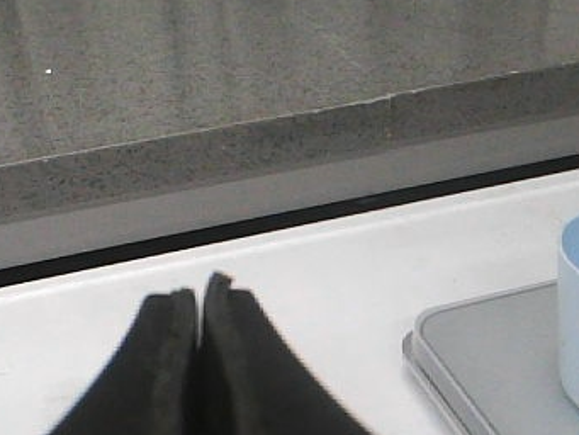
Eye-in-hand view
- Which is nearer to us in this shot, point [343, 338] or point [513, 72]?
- Pretty sure it's point [343, 338].
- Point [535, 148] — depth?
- About 68.7 centimetres.
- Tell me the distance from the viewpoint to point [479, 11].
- It's roughly 74.3 centimetres from the lens.
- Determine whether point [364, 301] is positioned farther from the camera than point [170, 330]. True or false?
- true
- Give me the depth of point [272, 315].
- Depth: 54.7 centimetres.
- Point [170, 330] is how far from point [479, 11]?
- Roughly 68.9 centimetres.
